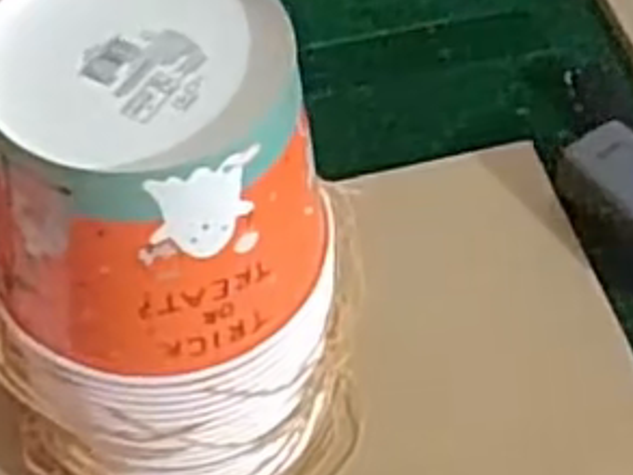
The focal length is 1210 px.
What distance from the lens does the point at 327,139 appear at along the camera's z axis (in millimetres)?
870

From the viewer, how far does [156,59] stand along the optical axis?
520mm

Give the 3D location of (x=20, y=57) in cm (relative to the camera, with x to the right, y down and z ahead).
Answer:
(-12.0, -7.4, 50.9)

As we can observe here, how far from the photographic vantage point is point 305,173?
0.550m

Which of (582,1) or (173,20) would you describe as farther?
(582,1)

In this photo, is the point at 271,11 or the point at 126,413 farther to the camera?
the point at 126,413

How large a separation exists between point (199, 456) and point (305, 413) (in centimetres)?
6.8

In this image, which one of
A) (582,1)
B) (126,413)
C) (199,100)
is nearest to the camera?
(199,100)

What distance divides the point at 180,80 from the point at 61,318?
0.128 metres

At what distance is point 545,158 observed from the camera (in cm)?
84.1

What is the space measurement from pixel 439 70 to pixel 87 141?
41.7 cm

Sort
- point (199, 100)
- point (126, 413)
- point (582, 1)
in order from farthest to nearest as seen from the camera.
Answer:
point (582, 1)
point (126, 413)
point (199, 100)

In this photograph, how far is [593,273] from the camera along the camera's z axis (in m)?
0.778

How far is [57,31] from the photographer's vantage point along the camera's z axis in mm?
519

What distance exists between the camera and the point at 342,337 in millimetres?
671

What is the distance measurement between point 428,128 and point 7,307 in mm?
371

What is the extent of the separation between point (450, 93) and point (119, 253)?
405 millimetres

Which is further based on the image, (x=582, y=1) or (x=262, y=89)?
(x=582, y=1)

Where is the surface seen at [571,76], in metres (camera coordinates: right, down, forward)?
(0.188, -0.119, 0.881)

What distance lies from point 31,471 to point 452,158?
342 millimetres

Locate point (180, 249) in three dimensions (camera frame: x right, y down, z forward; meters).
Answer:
(-0.055, 0.005, 0.508)

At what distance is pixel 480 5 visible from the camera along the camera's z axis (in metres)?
0.921

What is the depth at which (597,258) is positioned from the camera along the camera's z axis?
30.77 inches
